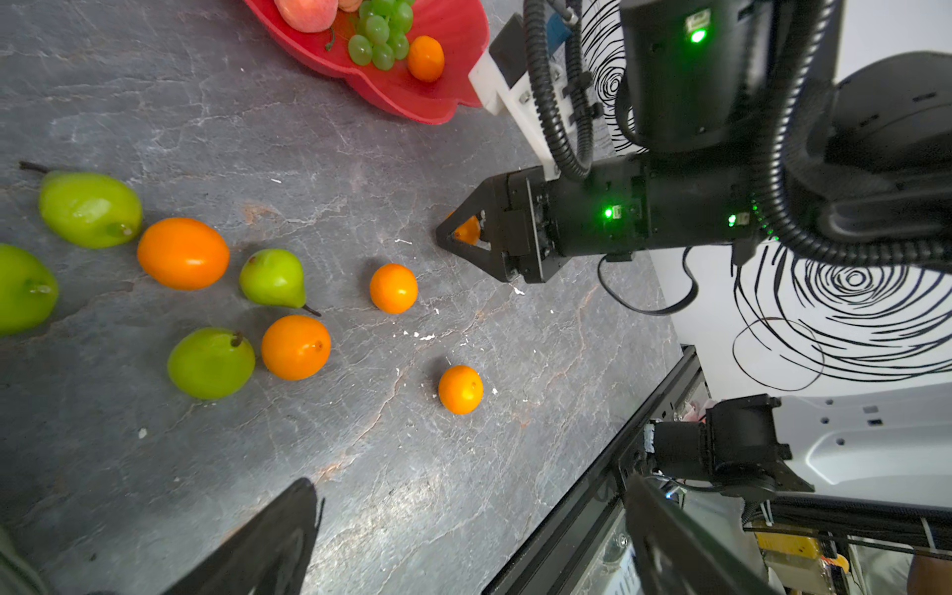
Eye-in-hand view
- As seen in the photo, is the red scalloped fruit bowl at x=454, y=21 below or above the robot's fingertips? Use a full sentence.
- In the photo, the red scalloped fruit bowl at x=454, y=21 is above the robot's fingertips.
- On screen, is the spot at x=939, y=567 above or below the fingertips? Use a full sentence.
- The spot at x=939, y=567 appears below the fingertips in the shot.
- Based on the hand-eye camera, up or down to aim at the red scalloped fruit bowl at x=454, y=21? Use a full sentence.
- The gripper, to aim squarely at the red scalloped fruit bowl, must move in the image up.
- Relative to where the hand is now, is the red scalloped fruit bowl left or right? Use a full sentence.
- Compared with the jaws, the red scalloped fruit bowl is off to the left.
